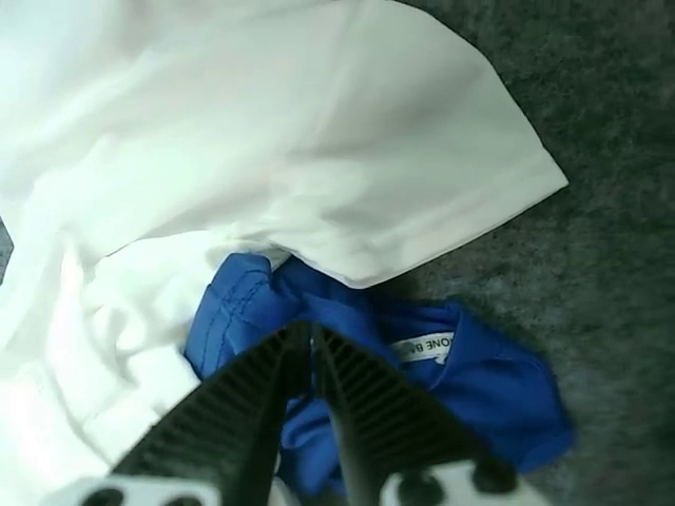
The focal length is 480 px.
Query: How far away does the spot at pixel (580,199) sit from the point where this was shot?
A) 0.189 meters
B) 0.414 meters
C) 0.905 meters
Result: A
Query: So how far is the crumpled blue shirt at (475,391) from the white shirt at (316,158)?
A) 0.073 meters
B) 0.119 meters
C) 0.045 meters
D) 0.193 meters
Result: B
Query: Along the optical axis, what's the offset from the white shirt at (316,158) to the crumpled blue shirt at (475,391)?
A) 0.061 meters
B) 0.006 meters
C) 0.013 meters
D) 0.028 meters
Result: D
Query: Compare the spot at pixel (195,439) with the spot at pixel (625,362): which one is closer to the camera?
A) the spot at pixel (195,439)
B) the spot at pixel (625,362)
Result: A
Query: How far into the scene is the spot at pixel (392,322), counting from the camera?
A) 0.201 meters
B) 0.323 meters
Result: A
